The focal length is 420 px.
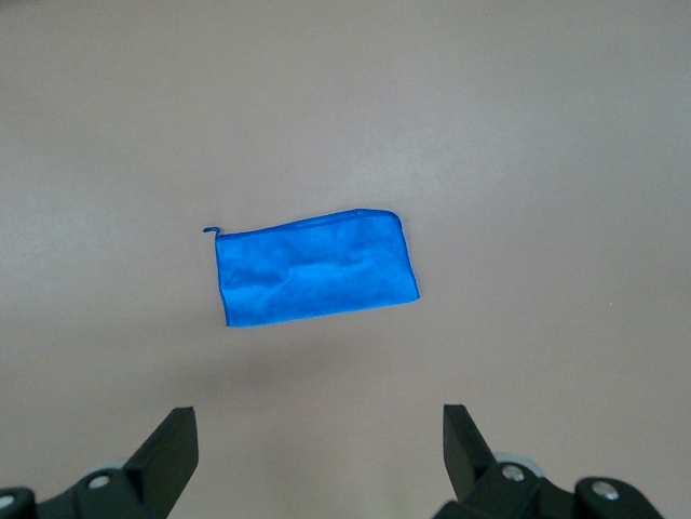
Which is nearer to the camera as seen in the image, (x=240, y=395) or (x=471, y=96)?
(x=471, y=96)

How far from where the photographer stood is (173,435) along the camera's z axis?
13.0 centimetres

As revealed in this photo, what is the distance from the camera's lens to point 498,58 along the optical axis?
23.94 inches

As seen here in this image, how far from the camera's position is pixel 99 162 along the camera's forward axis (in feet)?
2.052

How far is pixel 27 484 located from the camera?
0.668 m

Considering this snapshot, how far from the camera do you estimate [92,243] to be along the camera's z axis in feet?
2.087

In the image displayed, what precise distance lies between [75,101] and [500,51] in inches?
24.99

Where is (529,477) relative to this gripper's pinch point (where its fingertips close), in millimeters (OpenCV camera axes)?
(56, -6, -62)

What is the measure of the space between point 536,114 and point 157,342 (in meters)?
0.672

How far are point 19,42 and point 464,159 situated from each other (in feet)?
2.226

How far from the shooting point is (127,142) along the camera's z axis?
2.043 feet

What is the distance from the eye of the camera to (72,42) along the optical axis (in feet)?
2.004

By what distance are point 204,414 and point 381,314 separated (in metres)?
0.323

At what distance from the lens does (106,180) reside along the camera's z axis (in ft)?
2.060

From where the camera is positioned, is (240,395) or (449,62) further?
(240,395)

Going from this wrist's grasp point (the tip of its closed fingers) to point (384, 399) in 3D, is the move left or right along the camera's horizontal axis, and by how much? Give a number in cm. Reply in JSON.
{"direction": "right", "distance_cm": 6.8}

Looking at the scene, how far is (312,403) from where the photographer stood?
2.151ft

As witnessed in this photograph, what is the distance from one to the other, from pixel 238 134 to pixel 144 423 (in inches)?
18.73

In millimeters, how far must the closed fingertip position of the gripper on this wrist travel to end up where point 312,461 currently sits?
565

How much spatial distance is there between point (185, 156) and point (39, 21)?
0.285 meters

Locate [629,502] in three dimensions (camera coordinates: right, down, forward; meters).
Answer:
(0.062, 0.053, 0.091)

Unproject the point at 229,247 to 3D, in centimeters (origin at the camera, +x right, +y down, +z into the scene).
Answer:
(-18.0, -2.1, 63.5)

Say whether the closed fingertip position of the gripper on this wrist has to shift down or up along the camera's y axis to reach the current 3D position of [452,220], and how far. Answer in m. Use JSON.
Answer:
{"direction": "up", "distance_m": 0.122}

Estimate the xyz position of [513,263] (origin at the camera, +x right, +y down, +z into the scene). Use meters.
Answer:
(0.251, 0.003, 0.634)

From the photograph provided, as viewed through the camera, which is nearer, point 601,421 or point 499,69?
point 499,69
